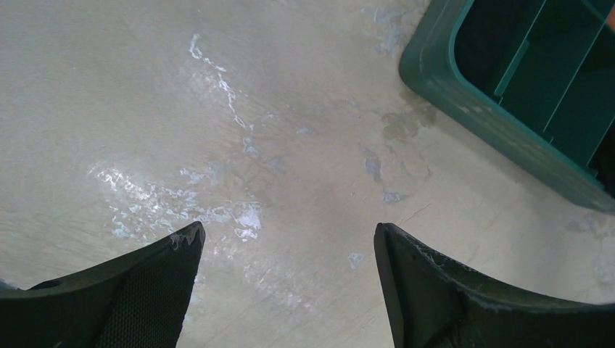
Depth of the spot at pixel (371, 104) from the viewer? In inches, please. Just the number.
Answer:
11
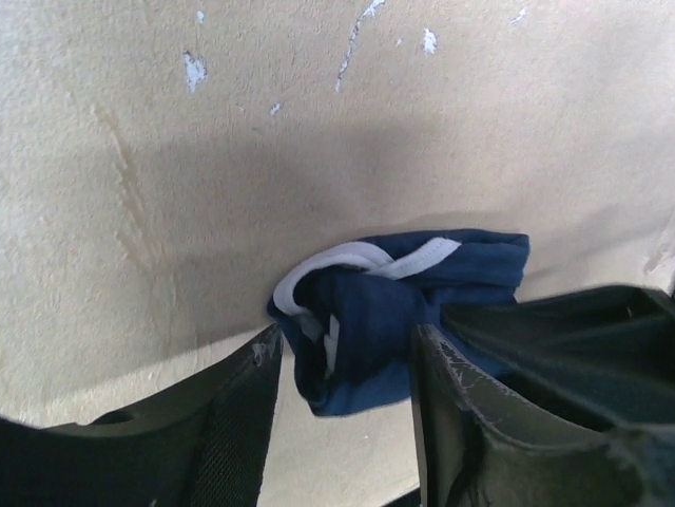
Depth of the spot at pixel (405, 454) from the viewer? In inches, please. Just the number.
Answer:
9
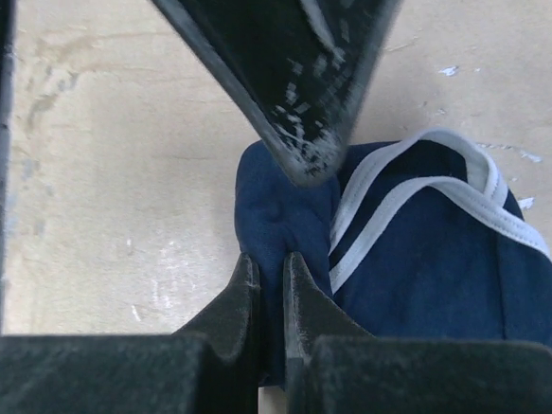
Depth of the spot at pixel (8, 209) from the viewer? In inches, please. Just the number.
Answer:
8
